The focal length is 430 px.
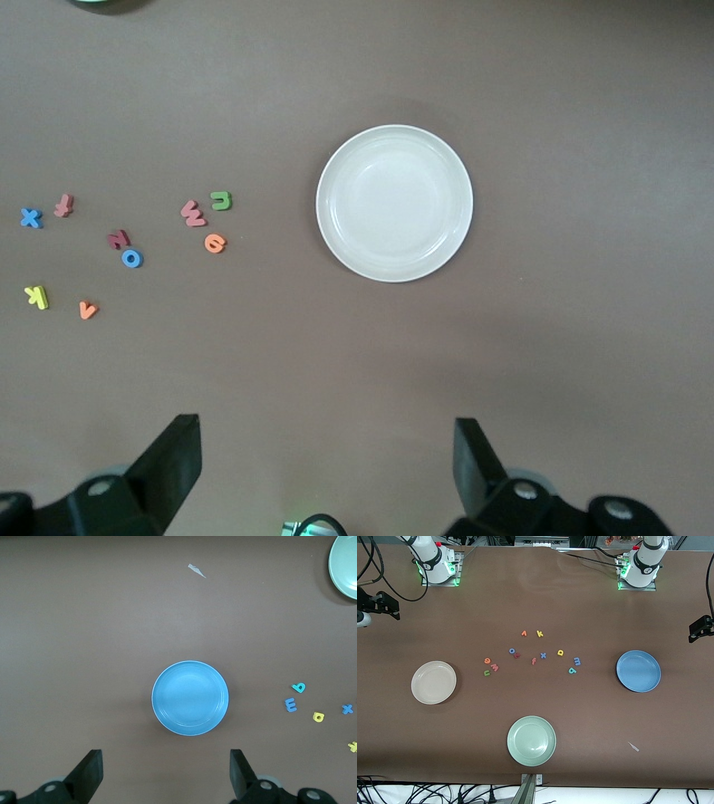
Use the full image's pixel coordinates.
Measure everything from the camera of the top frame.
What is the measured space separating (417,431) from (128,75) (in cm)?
63.0

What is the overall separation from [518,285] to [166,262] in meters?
0.488

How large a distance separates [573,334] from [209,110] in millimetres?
576

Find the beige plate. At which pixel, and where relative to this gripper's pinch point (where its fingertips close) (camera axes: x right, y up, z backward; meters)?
(394, 204), offset (0.056, 0.146, -0.403)

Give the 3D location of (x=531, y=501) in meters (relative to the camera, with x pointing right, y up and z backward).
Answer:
(0.040, -0.054, -0.100)

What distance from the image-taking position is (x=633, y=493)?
64.1 centimetres

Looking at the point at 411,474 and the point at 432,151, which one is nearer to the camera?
the point at 432,151

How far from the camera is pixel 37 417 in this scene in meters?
0.662

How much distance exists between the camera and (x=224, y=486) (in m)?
0.674

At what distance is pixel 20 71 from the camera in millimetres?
557

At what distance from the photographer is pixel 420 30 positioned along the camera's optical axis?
0.527 m

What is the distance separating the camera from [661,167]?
0.548m

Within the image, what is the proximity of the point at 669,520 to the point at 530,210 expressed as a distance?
1.718 feet

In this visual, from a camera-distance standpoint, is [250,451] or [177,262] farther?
[250,451]

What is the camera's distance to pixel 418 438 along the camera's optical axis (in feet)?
2.102

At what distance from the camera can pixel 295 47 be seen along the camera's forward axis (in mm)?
537

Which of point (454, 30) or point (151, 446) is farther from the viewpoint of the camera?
point (454, 30)

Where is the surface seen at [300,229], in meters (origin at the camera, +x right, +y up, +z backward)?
(-0.082, 0.054, -0.585)
